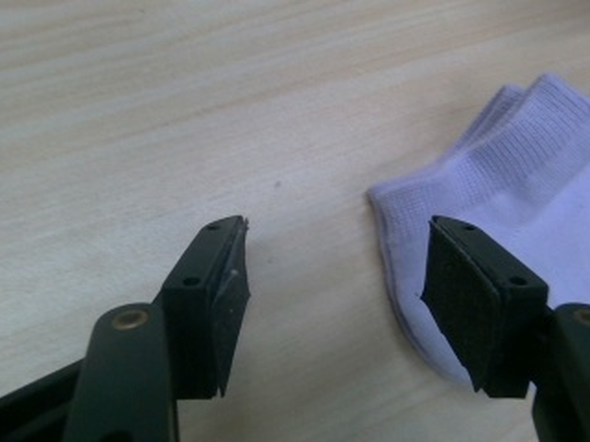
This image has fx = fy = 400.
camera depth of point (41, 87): 120mm
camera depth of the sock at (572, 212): 152mm
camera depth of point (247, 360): 115mm
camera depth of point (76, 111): 121mm
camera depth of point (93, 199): 116mm
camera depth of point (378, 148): 141mm
